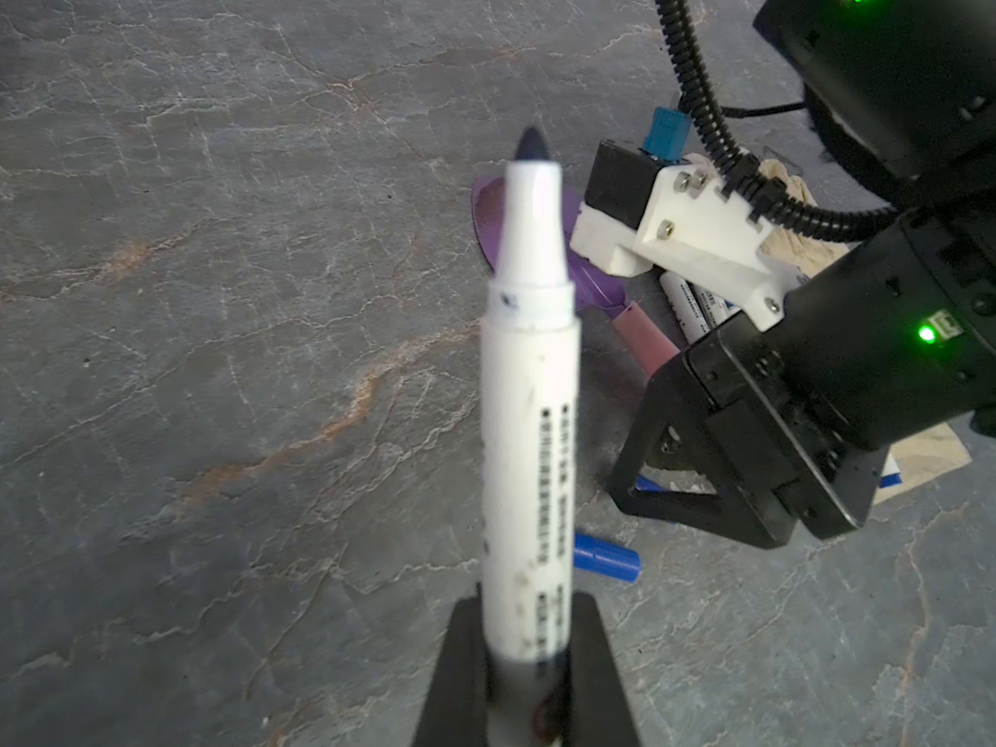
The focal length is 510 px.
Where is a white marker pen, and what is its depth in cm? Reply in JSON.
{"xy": [530, 325], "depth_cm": 6.2}
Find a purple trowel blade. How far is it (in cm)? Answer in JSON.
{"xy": [606, 294], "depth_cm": 26.7}
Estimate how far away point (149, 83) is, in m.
0.258
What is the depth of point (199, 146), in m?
0.254
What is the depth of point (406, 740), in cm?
18.2
